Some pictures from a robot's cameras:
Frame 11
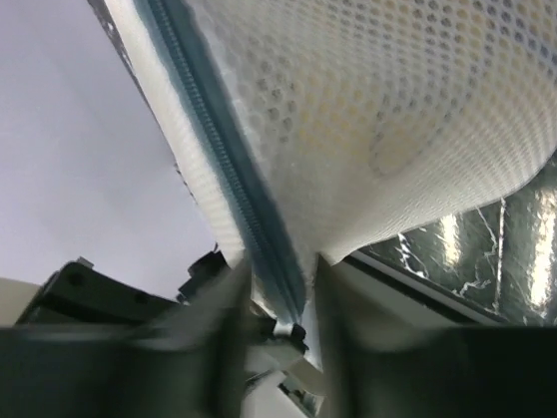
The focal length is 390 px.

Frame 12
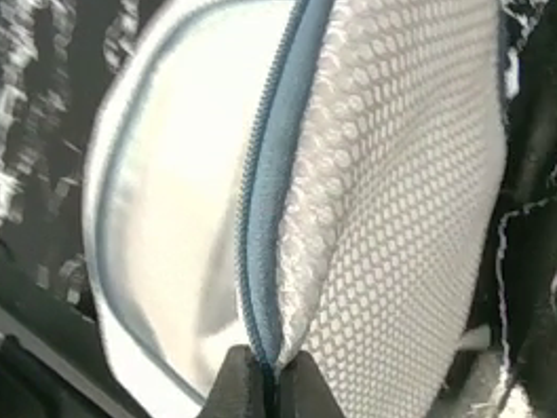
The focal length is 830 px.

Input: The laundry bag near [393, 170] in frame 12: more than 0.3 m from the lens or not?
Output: no
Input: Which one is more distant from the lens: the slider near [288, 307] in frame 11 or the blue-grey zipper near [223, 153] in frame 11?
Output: The slider is further away.
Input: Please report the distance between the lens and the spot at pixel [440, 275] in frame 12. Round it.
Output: Depth: 0.18 m.
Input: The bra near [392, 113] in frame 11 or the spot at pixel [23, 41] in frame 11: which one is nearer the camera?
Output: That's the bra near [392, 113] in frame 11.
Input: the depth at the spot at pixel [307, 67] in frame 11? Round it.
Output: Maybe 0.11 m.
